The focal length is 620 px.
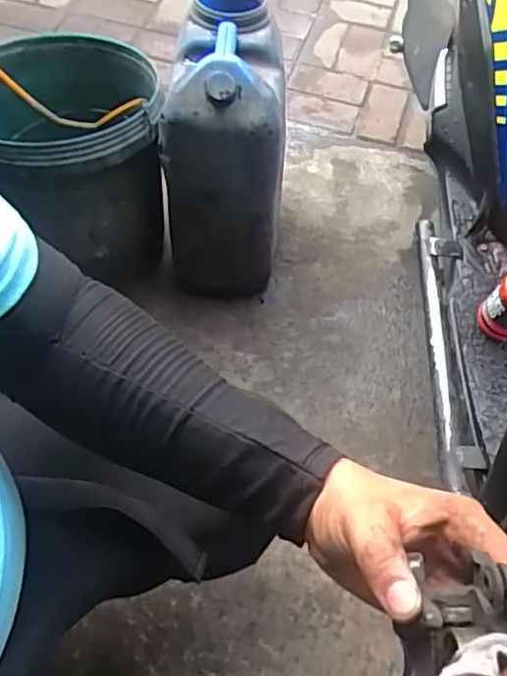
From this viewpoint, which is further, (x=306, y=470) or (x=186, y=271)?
(x=186, y=271)

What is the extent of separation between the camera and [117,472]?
0.55 meters

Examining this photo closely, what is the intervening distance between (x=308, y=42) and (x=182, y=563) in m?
1.42

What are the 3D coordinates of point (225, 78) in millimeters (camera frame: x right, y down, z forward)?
(-37, -348, 811)

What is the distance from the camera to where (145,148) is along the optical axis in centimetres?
92.2

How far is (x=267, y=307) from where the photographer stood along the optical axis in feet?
3.65

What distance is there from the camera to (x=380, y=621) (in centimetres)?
80.4

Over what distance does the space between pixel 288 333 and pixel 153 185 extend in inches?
13.18

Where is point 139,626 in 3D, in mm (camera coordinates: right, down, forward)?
(-137, 353, 816)

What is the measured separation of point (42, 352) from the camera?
0.42 metres

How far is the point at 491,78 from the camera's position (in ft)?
2.35

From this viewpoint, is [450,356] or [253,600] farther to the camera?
[253,600]

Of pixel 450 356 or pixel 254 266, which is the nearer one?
pixel 450 356

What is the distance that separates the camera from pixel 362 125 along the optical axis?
4.718ft

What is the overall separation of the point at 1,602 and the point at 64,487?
13.4 centimetres

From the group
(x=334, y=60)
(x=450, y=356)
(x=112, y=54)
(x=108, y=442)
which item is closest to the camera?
(x=108, y=442)

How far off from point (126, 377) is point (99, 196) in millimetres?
610

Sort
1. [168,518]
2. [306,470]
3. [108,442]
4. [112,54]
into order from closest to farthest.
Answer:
[306,470] < [108,442] < [168,518] < [112,54]

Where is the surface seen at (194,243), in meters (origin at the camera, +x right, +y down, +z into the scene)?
(-0.097, -0.159, 1.043)

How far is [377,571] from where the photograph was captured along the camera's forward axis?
11.15 inches

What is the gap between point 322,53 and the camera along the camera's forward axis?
5.114 feet

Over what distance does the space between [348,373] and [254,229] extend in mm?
285
